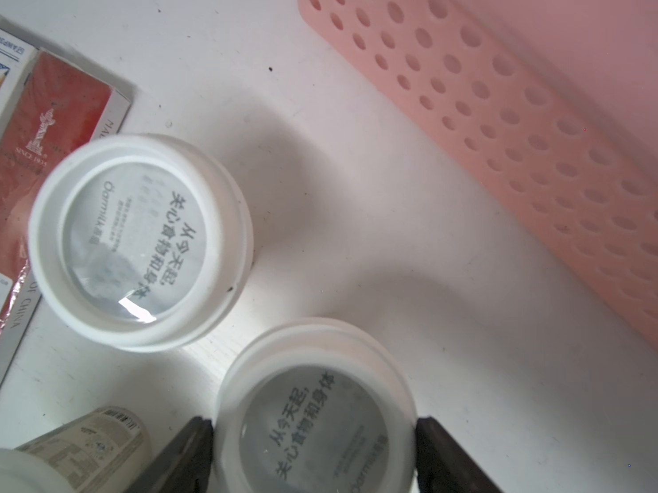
Question: Still short of the yogurt cup near x=141, y=244 after the jaws advance 0.014 meters straight ahead? Return a boolean.
Answer: true

Question: teleop check: sideways distance from claw to the pink basket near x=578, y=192? Measure in meters. Just the number. Positive means left.
Answer: -0.107

Question: If the gripper were to line up with the yogurt cup near x=141, y=244, would it shift left or right?
Answer: left

Question: Does the TCP fall short of the pink basket after 0.02 meters along its heading? Return a boolean.
Answer: true

Question: Estimate the vertical offset, in the gripper frame, from the end-effector axis to the pink basket. Measure in meters. Just the number. Use signs: + is down.
Answer: -0.059

